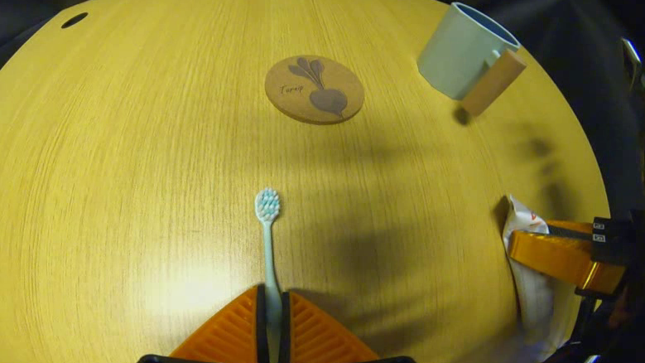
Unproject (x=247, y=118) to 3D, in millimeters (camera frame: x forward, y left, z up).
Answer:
(189, 55, 55)

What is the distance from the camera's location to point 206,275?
138 millimetres

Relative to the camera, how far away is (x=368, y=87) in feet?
0.747

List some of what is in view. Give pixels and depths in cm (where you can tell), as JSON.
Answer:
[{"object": "white toothpaste", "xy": [531, 283]}, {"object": "cup", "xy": [462, 50], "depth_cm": 18.5}, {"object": "coaster", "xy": [314, 89], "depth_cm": 21.0}, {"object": "toothbrush", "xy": [268, 241], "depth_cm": 15.3}]

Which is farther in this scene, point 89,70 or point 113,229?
point 89,70

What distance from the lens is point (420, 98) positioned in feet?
0.778

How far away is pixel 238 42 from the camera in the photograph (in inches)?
8.79

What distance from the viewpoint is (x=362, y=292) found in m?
0.154

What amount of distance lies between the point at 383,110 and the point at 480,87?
0.091 metres

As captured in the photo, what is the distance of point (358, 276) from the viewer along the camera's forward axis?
0.519ft

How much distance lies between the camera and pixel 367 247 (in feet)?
0.549

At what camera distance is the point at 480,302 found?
0.546 feet

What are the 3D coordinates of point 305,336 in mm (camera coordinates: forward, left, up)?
(96, 4, -75)

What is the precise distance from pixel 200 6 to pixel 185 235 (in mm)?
322

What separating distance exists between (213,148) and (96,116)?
0.123 metres

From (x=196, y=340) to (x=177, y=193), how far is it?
10.9 centimetres

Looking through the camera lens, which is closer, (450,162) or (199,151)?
(199,151)

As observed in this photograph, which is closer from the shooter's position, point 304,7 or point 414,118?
point 414,118
